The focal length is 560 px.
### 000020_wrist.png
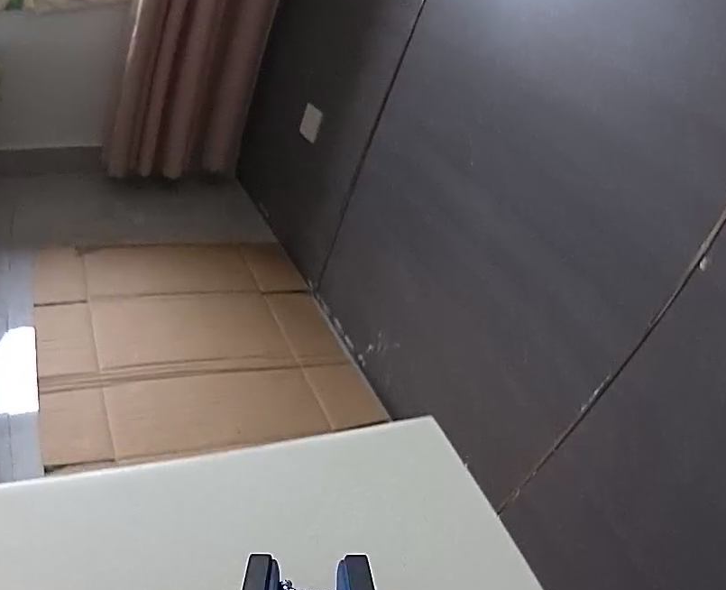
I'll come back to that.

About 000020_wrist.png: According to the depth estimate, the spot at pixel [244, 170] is 1.77 m from the camera.
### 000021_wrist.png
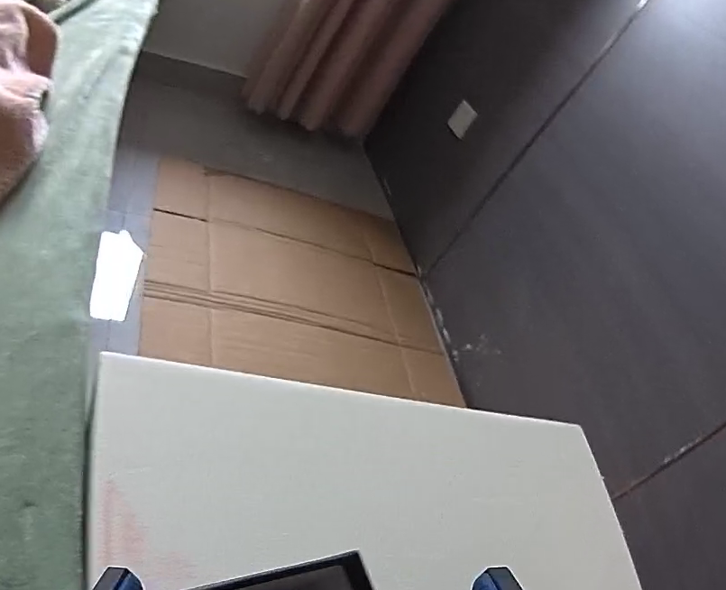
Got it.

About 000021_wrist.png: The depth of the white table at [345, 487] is 0.32 m.
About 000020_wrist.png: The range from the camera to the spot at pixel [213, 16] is 1.37 m.
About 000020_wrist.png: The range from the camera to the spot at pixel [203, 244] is 1.45 m.
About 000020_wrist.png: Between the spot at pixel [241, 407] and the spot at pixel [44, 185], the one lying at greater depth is the spot at pixel [44, 185].
